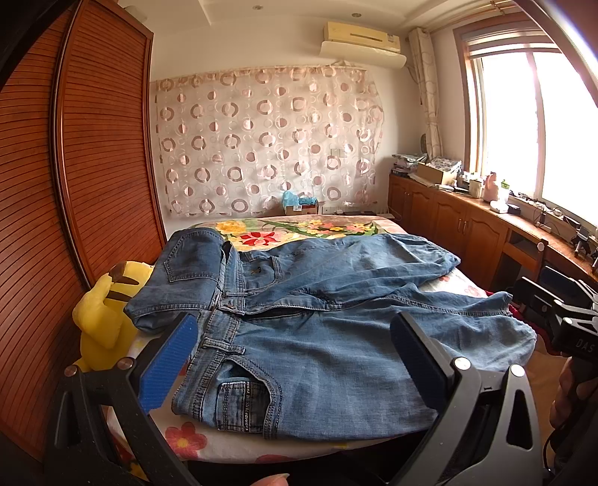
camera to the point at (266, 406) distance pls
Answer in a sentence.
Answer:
Relative to the camera, the point at (266, 406) sits at a depth of 0.211 m.
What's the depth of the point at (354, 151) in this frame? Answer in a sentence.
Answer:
The distance from the camera to the point at (354, 151) is 2.030 m.
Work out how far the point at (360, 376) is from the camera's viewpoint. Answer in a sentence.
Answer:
From the viewpoint of this photo, the point at (360, 376) is 0.241 m away.
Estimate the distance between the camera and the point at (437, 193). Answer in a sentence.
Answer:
Relative to the camera, the point at (437, 193) sits at a depth of 1.521 m.
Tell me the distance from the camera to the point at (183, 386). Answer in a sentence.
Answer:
In this image, the depth of the point at (183, 386) is roughly 0.213 m.
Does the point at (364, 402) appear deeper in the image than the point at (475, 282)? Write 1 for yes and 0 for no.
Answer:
0
